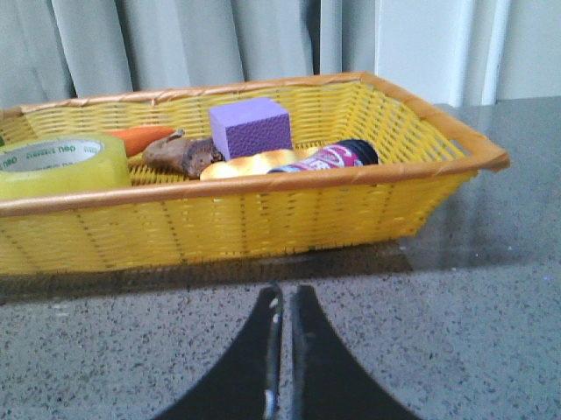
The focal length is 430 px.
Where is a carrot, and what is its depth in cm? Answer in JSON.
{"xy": [139, 138], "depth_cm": 42.9}
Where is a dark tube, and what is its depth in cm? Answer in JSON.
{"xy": [324, 159], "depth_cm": 28.9}
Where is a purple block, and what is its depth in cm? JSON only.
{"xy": [250, 128], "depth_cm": 36.5}
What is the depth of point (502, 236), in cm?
30.2
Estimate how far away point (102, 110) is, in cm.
46.7
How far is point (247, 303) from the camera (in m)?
0.251
